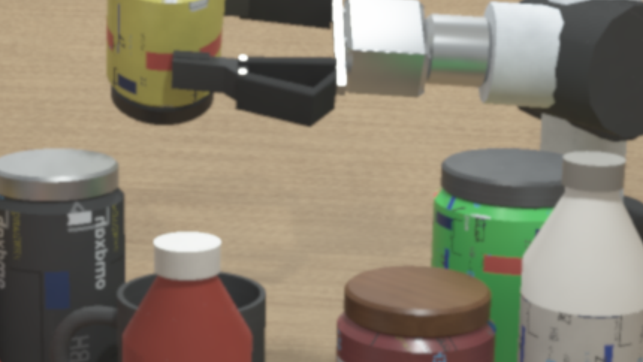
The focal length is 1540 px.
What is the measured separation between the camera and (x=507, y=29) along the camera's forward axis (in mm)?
976

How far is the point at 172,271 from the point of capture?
67.7cm

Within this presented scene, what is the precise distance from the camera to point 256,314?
0.81 metres

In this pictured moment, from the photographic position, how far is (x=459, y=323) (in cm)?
74.9

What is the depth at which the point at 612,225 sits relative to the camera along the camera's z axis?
2.422 feet

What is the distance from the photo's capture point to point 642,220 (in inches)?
45.80

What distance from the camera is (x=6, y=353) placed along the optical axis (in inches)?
34.41

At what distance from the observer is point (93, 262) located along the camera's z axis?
862mm

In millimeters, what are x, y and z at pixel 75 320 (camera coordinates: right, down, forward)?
(-132, 75, 823)

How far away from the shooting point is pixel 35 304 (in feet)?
2.82
